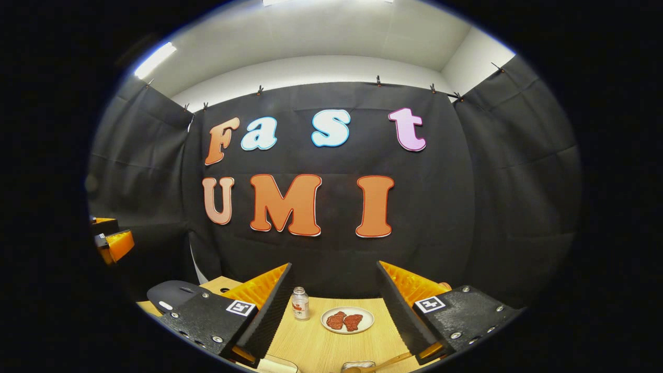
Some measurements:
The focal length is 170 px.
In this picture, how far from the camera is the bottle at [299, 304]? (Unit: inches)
It's about 17in away.
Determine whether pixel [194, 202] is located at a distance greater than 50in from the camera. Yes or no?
No
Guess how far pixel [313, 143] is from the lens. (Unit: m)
Maybe 0.78m.
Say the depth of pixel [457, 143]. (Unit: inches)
Looks like 28in.
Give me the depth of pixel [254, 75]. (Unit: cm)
Looks like 92cm.
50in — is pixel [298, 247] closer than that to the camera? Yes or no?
Yes
